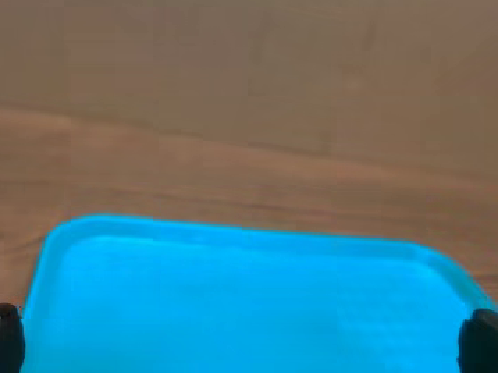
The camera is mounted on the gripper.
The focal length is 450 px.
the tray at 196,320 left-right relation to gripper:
left
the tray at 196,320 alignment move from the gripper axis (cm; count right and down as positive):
[-3.6, 18.4]
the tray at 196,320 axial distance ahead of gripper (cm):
18.9
